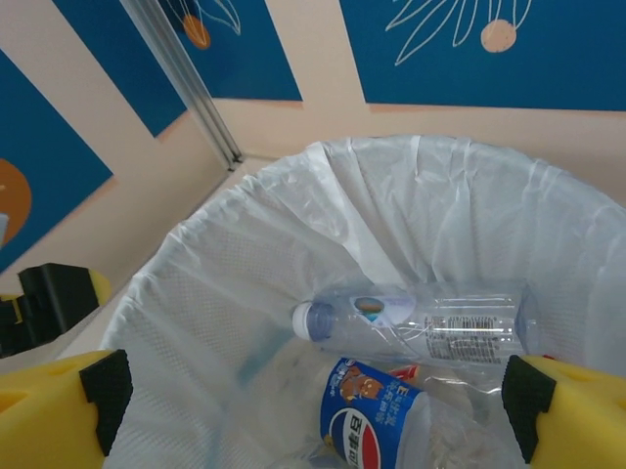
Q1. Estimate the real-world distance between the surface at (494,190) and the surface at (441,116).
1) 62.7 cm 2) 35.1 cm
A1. 2

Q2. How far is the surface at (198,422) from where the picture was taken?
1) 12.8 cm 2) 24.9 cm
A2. 2

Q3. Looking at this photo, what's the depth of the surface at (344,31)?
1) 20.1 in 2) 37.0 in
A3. 1

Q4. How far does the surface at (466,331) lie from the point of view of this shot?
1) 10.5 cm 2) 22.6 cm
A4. 2

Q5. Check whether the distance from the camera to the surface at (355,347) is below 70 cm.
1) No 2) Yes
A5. 2

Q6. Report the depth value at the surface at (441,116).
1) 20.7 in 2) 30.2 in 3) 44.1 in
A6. 1

